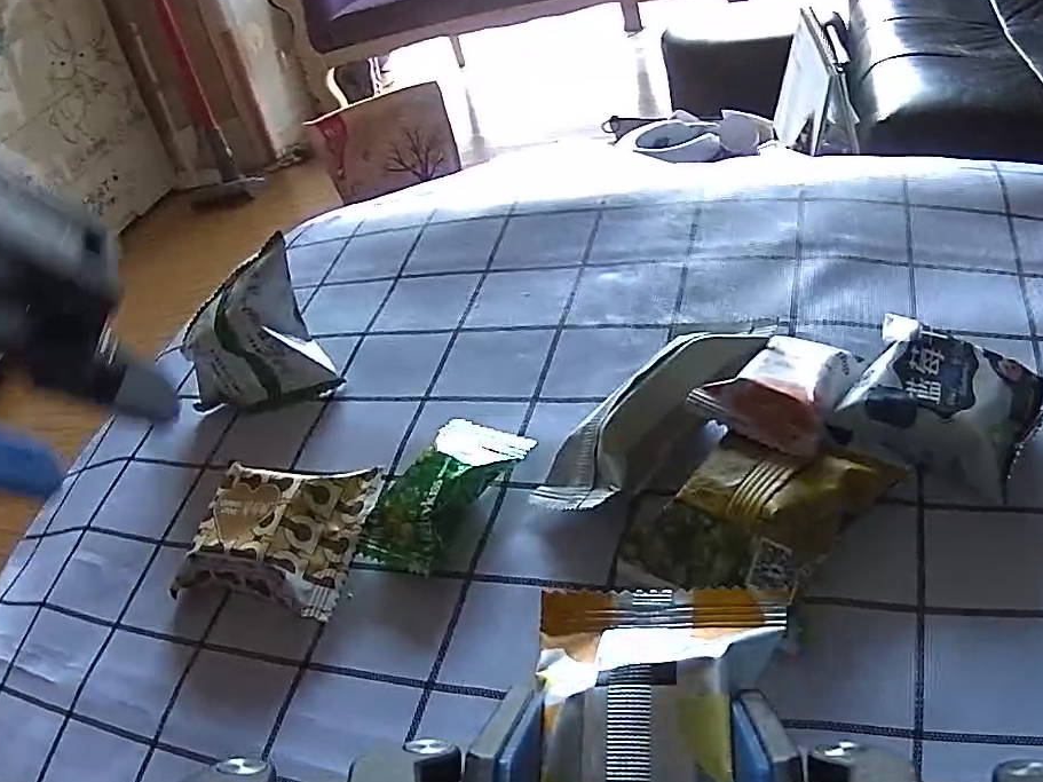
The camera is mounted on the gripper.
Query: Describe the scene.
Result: Several snack packets lie on a table covered with a checked cloth, and a gripper at the bottom edge has another packet between its jaws. Part of another robotic arm or gripper shows at the left. Behind the table are dark furniture, a wooden floor and a bright area of light.
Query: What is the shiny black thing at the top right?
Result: A leather sofa
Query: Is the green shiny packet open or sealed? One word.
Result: Sealed
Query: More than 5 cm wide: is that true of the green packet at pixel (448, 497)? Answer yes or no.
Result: No
